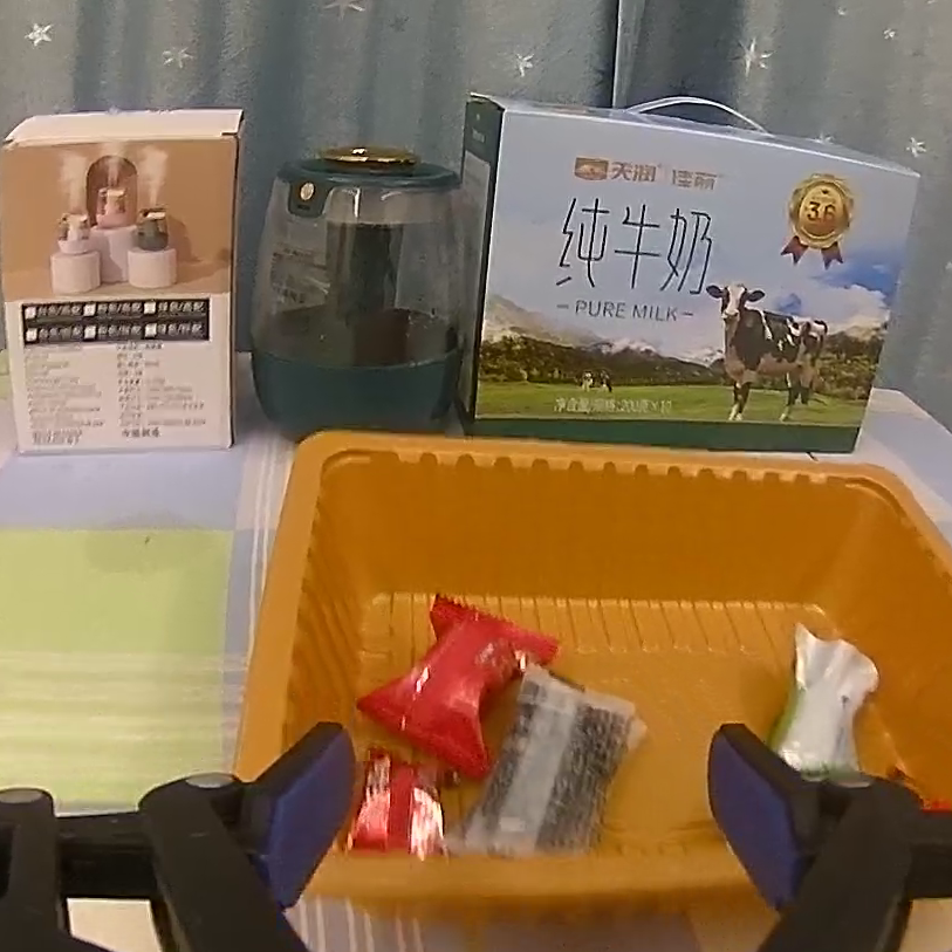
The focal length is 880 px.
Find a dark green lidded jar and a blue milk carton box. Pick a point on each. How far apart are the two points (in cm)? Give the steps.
Dark green lidded jar: pixel (358, 300), depth: about 46.2 cm
Blue milk carton box: pixel (684, 279), depth: about 49.8 cm
Difference in the image plane: about 18.6 cm
Depth difference = 49.8 - 46.2 = 3.6 cm
Distance = sqrt(difference in the image plane^2 + depth difference^2) = sqrt(18.6^2 + 3.6^2) = 18.9 cm
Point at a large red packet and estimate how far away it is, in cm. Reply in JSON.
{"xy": [458, 682], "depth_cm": 29.9}
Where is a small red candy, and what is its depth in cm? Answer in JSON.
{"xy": [391, 814], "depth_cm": 26.4}
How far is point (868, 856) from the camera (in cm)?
8.1
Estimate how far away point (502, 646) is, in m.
0.317
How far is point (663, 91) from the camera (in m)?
0.647
